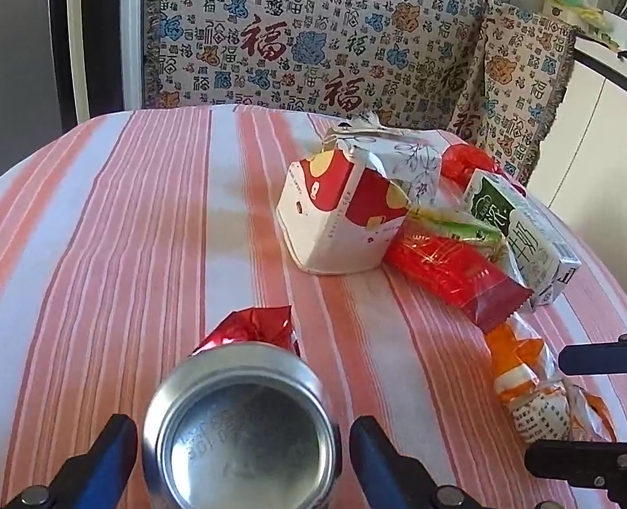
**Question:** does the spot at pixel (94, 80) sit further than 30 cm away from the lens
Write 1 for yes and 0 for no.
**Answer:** 1

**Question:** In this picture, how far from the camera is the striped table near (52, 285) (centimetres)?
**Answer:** 16.9 cm

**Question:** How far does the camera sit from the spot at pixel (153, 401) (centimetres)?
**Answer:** 9.5 cm

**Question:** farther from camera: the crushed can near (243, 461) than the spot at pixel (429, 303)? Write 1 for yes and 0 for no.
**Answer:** 0

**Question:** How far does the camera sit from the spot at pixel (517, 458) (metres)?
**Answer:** 0.157 m

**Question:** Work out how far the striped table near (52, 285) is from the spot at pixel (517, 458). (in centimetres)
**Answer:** 26.9 cm

